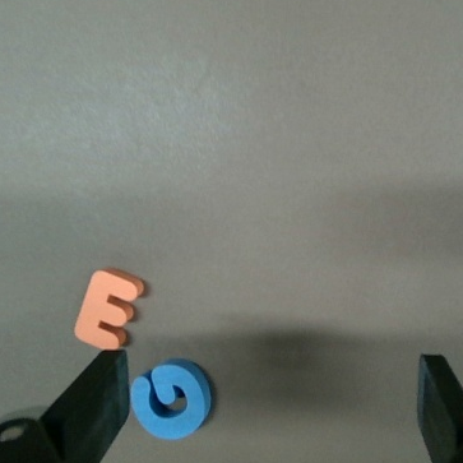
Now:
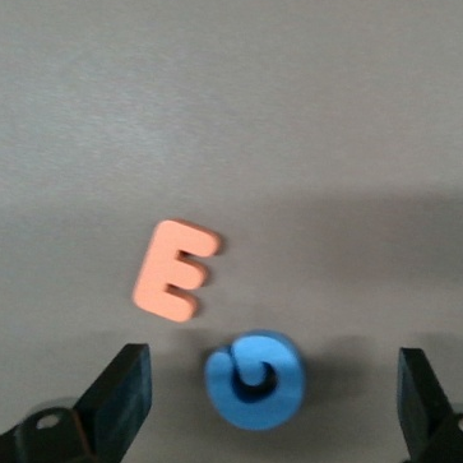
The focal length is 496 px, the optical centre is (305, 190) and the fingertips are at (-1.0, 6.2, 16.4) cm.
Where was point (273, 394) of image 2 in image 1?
[183, 411]
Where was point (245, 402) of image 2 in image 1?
[161, 417]
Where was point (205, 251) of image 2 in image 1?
[132, 296]
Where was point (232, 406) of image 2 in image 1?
[151, 419]
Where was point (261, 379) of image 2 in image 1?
[173, 399]
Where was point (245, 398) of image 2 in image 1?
[161, 413]
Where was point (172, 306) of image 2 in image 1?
[105, 339]
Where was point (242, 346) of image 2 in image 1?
[158, 372]
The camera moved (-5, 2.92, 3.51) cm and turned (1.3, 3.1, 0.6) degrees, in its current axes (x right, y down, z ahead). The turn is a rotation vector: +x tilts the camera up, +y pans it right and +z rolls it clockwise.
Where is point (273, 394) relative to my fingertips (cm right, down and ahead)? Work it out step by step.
Same point in image 1: (183, 411)
Lens distortion: small
Without the rotation = (183, 411) rotated by (-1.3, -3.1, -0.6) degrees = (155, 430)
Shift in x = 155 - 273 = -118 px
Pixels from centre = 155 - 305 = -150 px
Depth = (focal length * move right - pixels from centre * move ahead) / shift = (496 * (-5) - (-150) * 3.51) / (-118) = (-2480 - (-526.5)) / (-118) = -1953.5 / (-118) = 16.6 cm
Right of the camera = (x - centre x) * depth / focal length = (273 - 305) * 16.6 / 496 = -1.1 cm
Down from the camera = (y - centre y) * depth / focal length = (394 - 190) * 16.6 / 496 = 6.8 cm
Offset = (right, down, depth) - fingertips = (-1.1, 6.8, 16.6) - (-1.0, 6.2, 16.4) = (-0.1, 0.6, 0.2) cm
Between the fingers? yes
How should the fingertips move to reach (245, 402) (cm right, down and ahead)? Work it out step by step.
Same point in image 1: (161, 417)
Lens distortion: small
Without the rotation = (161, 417) rotated by (-1.3, -3.1, -0.6) degrees = (132, 437)
Shift in x = 132 - 245 = -113 px
Pixels from centre = 132 - 305 = -173 px
Depth = (focal length * move right - pixels from centre * move ahead) / shift = (496 * (-5) - (-173) * 3.51) / (-113) = (-2480 - (-607.23)) / (-113) = -1872.77 / (-113) = 16.6 cm
Right of the camera = (x - centre x) * depth / focal length = (245 - 305) * 16.6 / 496 = -2.0 cm
Down from the camera = (y - centre y) * depth / focal length = (402 - 190) * 16.6 / 496 = 7.1 cm
Offset = (right, down, depth) - fingertips = (-2.0, 7.1, 16.6) - (-1.0, 6.2, 16.4) = (-1.0, 0.9, 0.2) cm
Between the fingers? yes
